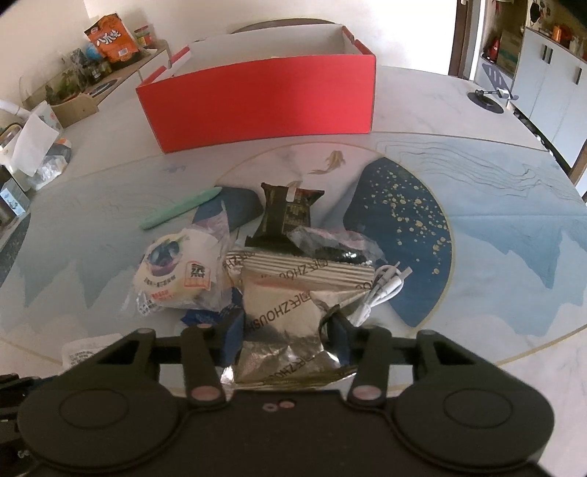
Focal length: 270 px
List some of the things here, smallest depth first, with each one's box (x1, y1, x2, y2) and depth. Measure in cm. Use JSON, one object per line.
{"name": "clear plastic wrapper", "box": [287, 226, 385, 265], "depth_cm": 16.0}
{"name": "clear plastic wrapper", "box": [123, 210, 232, 316], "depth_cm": 16.0}
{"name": "black snack packet", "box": [245, 182, 324, 255], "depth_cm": 21.1}
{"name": "red cardboard box", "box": [136, 24, 376, 153], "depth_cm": 25.1}
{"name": "green utility knife", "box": [140, 187, 222, 230], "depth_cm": 26.2}

